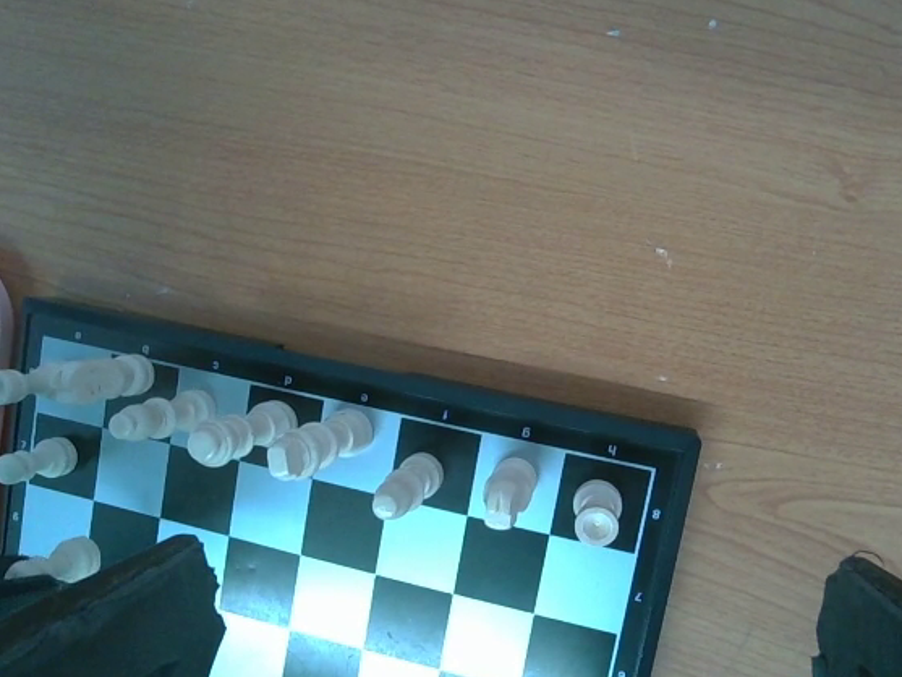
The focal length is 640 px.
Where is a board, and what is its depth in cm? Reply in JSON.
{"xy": [426, 627], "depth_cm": 24.4}
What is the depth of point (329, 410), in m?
0.244
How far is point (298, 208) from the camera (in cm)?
25.8
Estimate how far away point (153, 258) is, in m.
0.270
